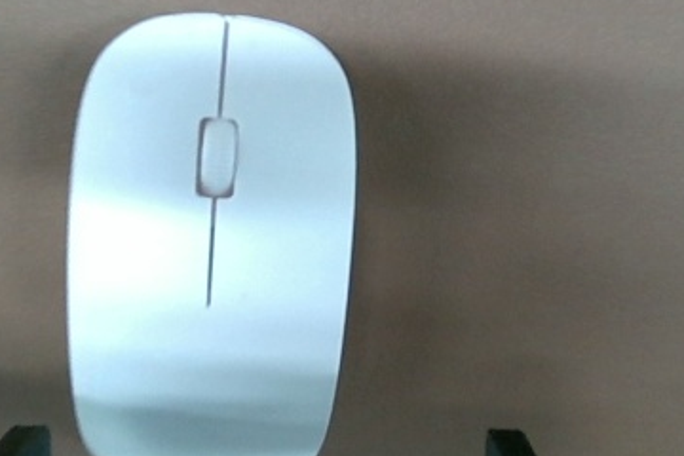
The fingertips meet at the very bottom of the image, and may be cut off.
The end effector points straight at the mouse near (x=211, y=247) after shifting 1.1 centimetres to the left and 4.7 centimetres up.
